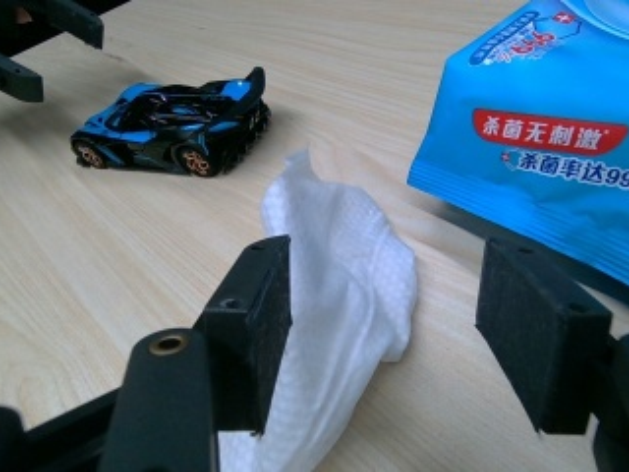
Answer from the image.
Tell me the distance from the viewpoint to the blue toy car @ (171, 122).
A: 25 cm
B: 17 cm
C: 38 cm
D: 11 cm

A

What is the depth value of the blue wipes pack @ (606, 148)?
A: 3 cm
B: 12 cm
C: 6 cm

B

Depth estimate for the table @ (75, 274), please.
A: 12 cm
B: 6 cm
C: 3 cm
D: 22 cm

D

Which object, the point at (472, 91) or the point at (116, 366), has more distance to the camera?
A: the point at (116, 366)
B: the point at (472, 91)

A

